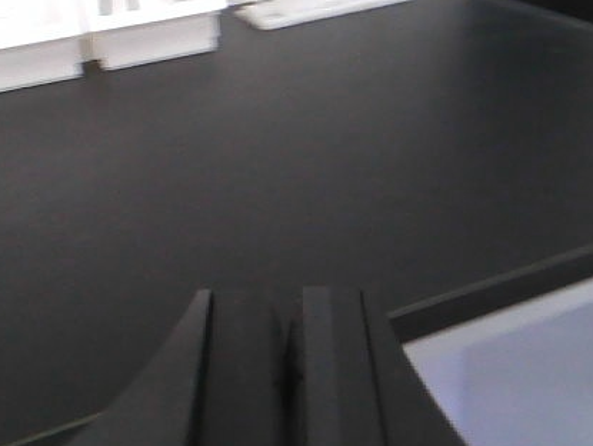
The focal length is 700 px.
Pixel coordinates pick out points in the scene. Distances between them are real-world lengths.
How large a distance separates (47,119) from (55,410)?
0.40 metres

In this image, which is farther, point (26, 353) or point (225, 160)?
point (225, 160)

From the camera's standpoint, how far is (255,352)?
102mm

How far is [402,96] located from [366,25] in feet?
0.82

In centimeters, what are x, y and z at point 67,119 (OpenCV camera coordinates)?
(-21.8, -9.9, 66.2)

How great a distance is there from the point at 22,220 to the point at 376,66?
38.8 cm

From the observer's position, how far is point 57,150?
1.974 ft

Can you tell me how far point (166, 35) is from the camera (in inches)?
30.79

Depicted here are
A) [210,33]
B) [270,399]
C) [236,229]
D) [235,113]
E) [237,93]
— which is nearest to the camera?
[270,399]

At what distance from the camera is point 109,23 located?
0.74 m

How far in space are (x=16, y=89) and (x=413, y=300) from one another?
21.72 inches

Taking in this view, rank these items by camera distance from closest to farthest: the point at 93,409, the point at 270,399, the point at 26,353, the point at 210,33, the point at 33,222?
the point at 270,399 → the point at 93,409 → the point at 26,353 → the point at 33,222 → the point at 210,33

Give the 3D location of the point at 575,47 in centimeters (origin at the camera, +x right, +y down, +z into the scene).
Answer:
(28.5, -17.9, 71.4)

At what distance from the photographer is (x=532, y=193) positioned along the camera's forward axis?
0.47 meters

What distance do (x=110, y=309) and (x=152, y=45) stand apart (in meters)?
0.46

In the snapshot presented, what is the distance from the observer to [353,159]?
53.6 centimetres

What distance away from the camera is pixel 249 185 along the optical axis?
516 millimetres

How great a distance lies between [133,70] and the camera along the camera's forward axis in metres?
0.77

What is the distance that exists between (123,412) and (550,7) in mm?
1008

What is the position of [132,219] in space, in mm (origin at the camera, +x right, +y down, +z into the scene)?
(-114, -3, 486)

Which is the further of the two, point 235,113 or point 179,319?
point 235,113

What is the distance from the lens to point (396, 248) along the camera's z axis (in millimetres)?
427
